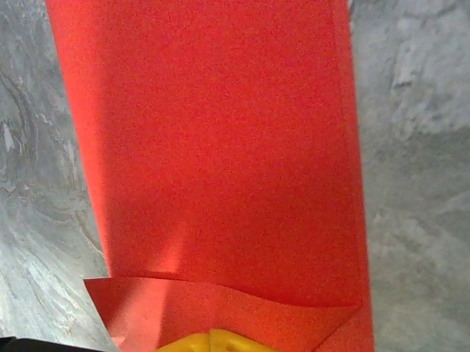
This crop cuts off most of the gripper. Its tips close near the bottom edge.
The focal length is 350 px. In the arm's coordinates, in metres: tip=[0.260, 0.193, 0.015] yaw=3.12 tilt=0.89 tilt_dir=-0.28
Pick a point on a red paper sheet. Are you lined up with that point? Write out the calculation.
Red paper sheet: at (214, 107)
Going straight down, the gripper lands at: (221, 343)
Error right in the picture ≈ 0.001 m
Error up in the picture ≈ 0.062 m
Picture right, in the arm's axes = (cos(yaw), sin(yaw)) = (cos(3.12), sin(3.12)) = (-1.000, 0.022)
Picture up, in the arm's axes = (-sin(yaw), cos(yaw)) = (-0.022, -1.000)
Move = error right × picture right + error up × picture up = 0.001 × (-1.000, 0.022) + 0.062 × (-0.022, -1.000) = (-0.002, -0.062) m
New position = tip + move = (0.260, 0.193) + (-0.002, -0.062) = (0.258, 0.131) m
Distance to move = √((-0.002)² + (-0.062)²) = 0.062 m
Lined up (within 0.02 m)? 0.062 ≥ 0.02, so no
